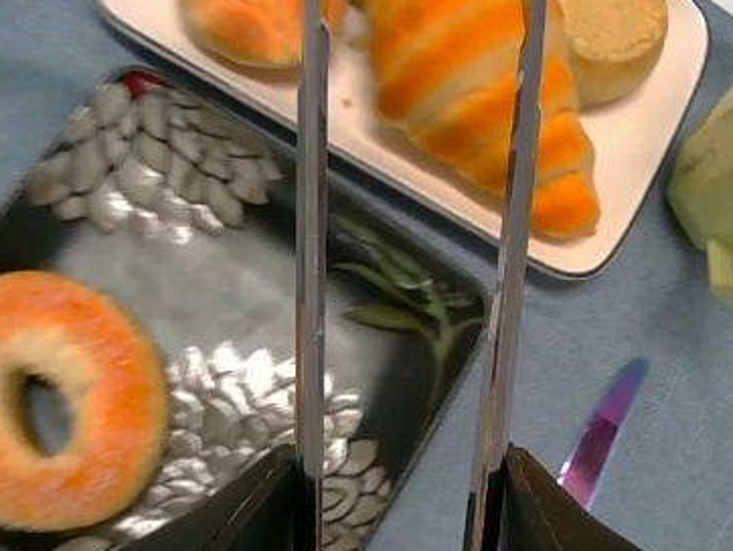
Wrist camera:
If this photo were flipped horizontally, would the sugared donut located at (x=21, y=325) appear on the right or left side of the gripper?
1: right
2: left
1: right

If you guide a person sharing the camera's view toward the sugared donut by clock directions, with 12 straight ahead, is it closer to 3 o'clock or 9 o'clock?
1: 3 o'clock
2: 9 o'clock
2: 9 o'clock

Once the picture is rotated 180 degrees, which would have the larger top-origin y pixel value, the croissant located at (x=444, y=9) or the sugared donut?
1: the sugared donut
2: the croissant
2: the croissant

